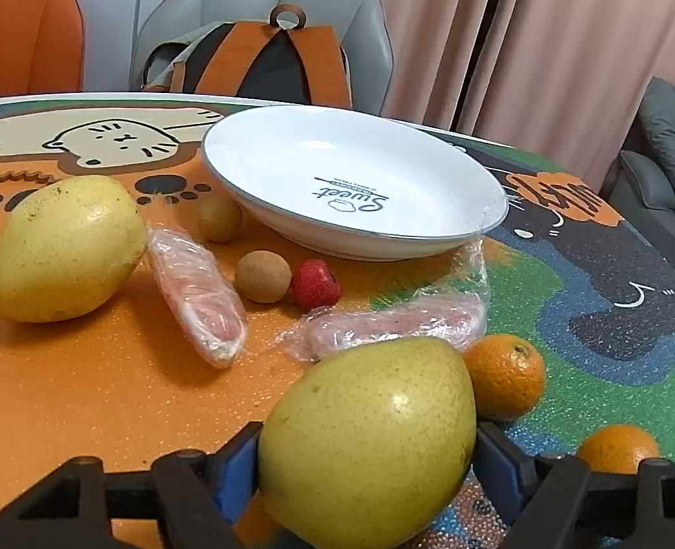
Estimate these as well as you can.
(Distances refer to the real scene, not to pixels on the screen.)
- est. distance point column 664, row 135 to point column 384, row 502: 221.3 centimeters
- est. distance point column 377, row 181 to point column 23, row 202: 25.7 centimeters
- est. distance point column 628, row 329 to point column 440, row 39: 143.4 centimeters
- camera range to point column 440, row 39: 145.0 centimeters
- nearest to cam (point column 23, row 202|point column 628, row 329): point column 23, row 202
